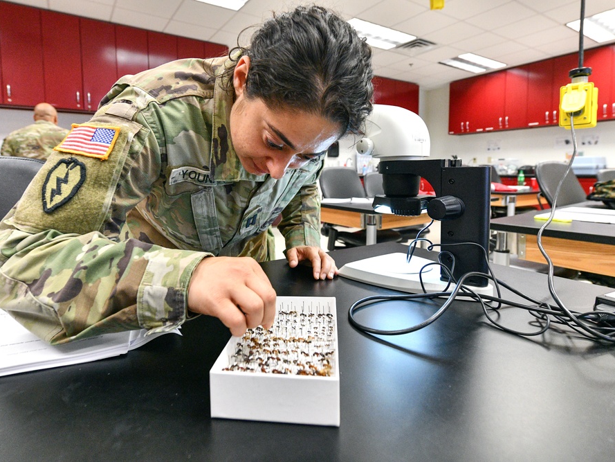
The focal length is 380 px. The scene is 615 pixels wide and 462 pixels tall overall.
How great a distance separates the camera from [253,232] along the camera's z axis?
1.12 meters

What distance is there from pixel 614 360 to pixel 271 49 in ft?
2.10

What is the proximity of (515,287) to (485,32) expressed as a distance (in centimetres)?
513

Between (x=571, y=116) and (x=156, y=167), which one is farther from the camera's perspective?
(x=571, y=116)

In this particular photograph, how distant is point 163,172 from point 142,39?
15.6 feet

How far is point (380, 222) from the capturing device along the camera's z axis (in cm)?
226

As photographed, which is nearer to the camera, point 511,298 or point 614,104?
point 511,298

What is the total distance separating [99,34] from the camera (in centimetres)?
432

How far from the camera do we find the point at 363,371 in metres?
0.46

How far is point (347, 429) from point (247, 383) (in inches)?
4.0

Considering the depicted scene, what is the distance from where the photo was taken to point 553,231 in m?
1.26

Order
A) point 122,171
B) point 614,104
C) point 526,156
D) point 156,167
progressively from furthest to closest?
point 526,156 > point 614,104 > point 156,167 > point 122,171

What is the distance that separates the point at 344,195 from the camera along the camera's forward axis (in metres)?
3.23

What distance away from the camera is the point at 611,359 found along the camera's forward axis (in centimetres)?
50

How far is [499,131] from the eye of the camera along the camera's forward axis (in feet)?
23.1

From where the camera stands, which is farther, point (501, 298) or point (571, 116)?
point (571, 116)

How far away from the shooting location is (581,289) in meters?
0.75

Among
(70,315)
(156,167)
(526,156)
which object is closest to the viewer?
(70,315)

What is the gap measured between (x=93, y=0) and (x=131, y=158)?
4280 mm

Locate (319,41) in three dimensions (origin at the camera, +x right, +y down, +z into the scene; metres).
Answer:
(0.02, -0.29, 0.58)

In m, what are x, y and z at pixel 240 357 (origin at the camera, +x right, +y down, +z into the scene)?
(-0.07, 0.14, 0.42)

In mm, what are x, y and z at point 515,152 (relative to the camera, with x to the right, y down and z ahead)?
(3649, -1378, 6902)

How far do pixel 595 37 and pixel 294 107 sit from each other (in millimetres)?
6384
